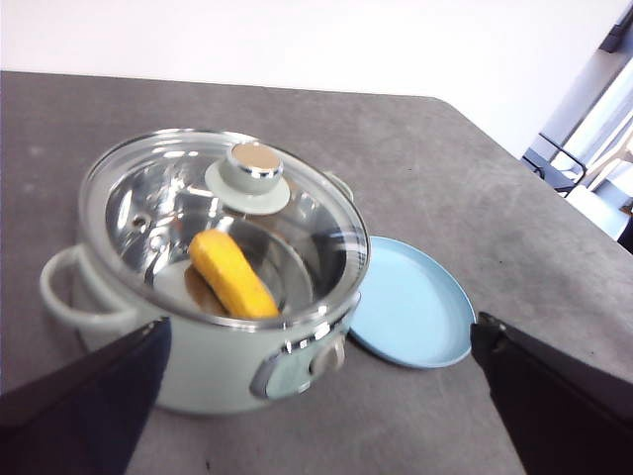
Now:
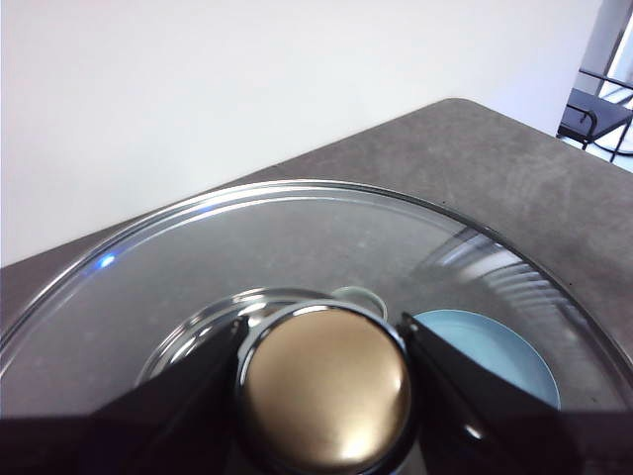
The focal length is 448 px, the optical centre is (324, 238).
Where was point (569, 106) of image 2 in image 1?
[525, 158]
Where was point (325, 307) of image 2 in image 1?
moved
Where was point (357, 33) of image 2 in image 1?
out of view
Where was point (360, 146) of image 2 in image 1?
[347, 103]
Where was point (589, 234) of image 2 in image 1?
[525, 232]
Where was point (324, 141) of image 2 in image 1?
[316, 85]
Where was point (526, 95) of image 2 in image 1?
[496, 128]
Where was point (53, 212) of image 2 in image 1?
[34, 33]
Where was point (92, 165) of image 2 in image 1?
[91, 1]
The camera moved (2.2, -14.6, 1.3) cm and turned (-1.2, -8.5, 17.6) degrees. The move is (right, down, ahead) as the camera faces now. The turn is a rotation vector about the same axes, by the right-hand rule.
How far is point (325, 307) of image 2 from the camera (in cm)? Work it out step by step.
In image 1: it moved, so can't triangulate
Estimated depth ≈ 11.0 cm
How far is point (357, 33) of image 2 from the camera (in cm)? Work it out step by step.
In image 1: out of view, so can't triangulate
Estimated depth ≈ 85.5 cm
